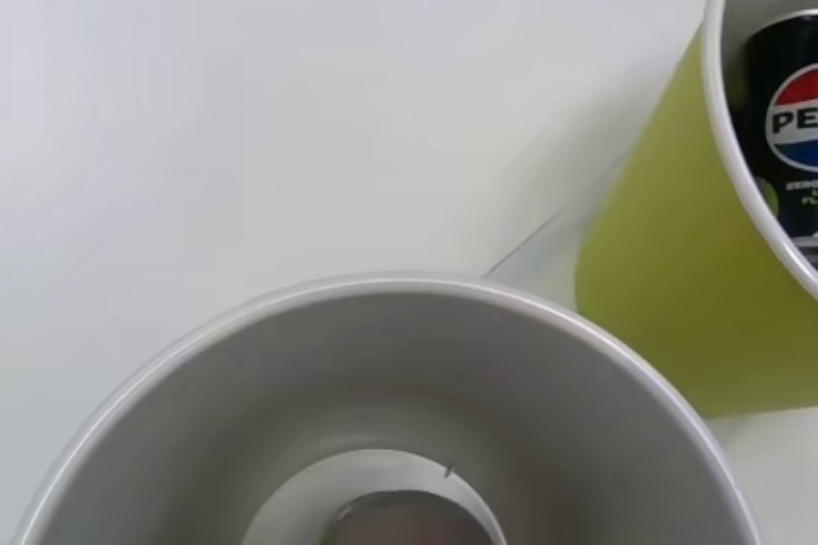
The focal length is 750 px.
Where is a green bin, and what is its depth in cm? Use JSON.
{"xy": [662, 272], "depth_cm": 31.7}
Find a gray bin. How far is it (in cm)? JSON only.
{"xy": [631, 425], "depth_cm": 23.6}
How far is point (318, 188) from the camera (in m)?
0.44
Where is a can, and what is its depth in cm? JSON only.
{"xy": [805, 129], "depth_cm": 32.7}
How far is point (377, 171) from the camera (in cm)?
44.2
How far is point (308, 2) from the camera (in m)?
0.46
